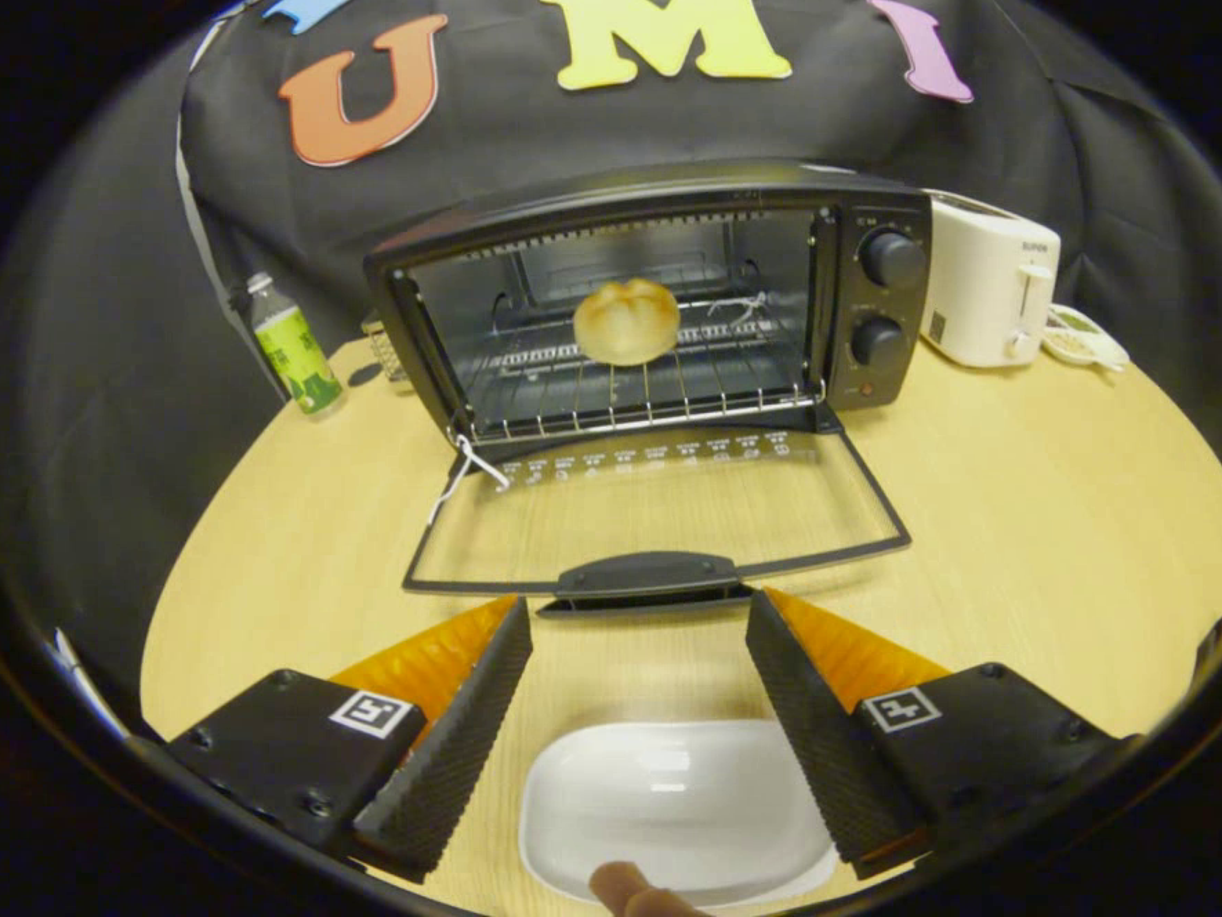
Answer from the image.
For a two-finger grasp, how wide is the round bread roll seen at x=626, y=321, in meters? 0.066 meters.
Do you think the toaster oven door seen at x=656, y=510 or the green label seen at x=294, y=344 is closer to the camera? The toaster oven door.
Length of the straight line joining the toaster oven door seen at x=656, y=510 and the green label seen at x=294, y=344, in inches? 16.6 inches.
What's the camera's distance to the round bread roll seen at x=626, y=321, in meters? 0.263 meters.
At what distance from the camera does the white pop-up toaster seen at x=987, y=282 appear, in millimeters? 266 millimeters.
